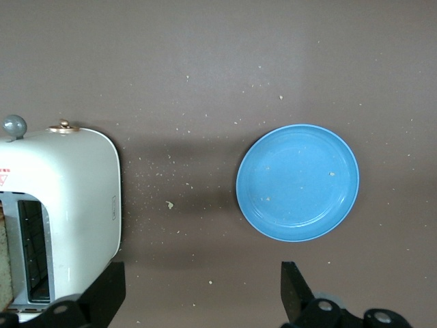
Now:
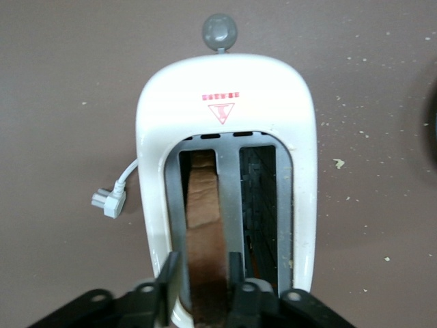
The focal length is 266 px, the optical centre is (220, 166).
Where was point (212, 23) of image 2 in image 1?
[6, 121]
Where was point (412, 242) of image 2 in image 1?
[230, 272]
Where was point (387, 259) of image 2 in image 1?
[210, 282]
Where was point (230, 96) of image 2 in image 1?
[4, 171]
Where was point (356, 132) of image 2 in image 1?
[184, 183]
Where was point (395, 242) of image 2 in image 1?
[216, 270]
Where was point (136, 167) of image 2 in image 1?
hidden
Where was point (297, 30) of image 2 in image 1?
[138, 104]
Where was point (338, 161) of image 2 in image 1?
[169, 203]
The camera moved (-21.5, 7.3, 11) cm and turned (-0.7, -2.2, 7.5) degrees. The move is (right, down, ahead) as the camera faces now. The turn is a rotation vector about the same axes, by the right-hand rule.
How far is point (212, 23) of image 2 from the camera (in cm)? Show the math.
In image 1: (6, 121)
Lens distortion: small
Corrected for the turn = (6, 121) rotated by (0.7, 2.2, -7.5) degrees = (18, 146)
Disparity in x = 18 - 212 = -194 px
Pixels from centre = 18 - 220 = -202 px
Depth = (focal length * move right - pixels from centre * move ahead) / disparity = (266 * (-21.5) - (-202) * 11) / (-194) = (-5719 - (-2222)) / (-194) = -3497 / (-194) = 18.0 cm
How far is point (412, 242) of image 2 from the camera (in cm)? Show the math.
In image 1: (230, 272)
Lens distortion: small
Corrected for the turn = (230, 272) rotated by (0.7, 2.2, -7.5) degrees = (254, 266)
Disparity in x = 254 - 412 = -158 px
Pixels from centre = 254 - 220 = 34 px
Depth = (focal length * move right - pixels from centre * move ahead) / disparity = (266 * (-21.5) - 34 * 11) / (-158) = (-5719 - 374) / (-158) = -6093 / (-158) = 38.6 cm
